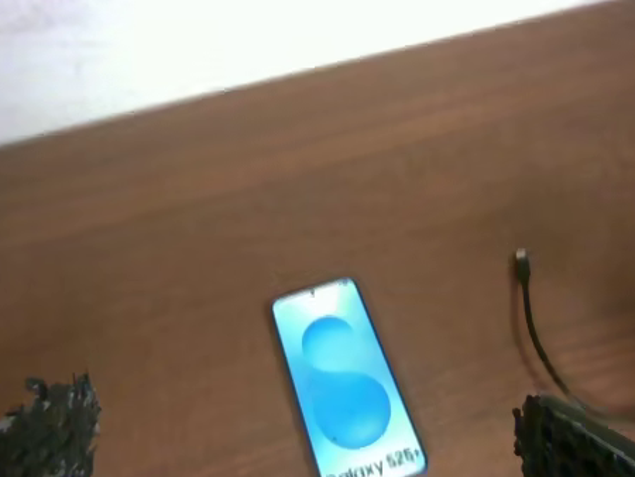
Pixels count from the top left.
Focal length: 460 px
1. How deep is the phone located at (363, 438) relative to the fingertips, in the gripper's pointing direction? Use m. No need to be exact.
That'd be 0.16 meters.
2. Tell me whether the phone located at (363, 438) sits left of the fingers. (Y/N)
N
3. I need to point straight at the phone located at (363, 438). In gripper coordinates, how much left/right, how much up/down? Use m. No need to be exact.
Shift 0.03 meters right and 0.19 meters down.
